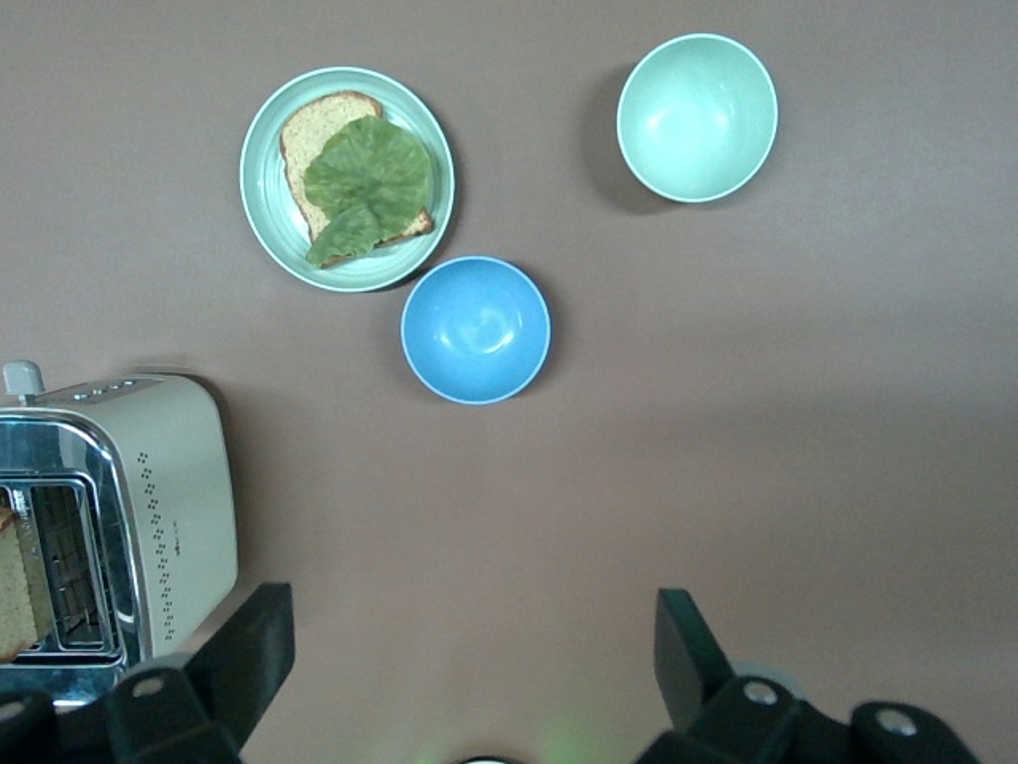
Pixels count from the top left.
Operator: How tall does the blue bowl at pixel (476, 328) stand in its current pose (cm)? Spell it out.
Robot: Four centimetres
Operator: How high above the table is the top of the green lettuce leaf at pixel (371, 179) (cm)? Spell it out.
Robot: Four centimetres
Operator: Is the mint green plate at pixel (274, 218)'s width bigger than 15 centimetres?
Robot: Yes
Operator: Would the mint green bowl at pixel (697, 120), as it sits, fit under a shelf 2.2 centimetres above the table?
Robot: No
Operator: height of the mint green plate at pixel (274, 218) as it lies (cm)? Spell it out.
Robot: Two centimetres
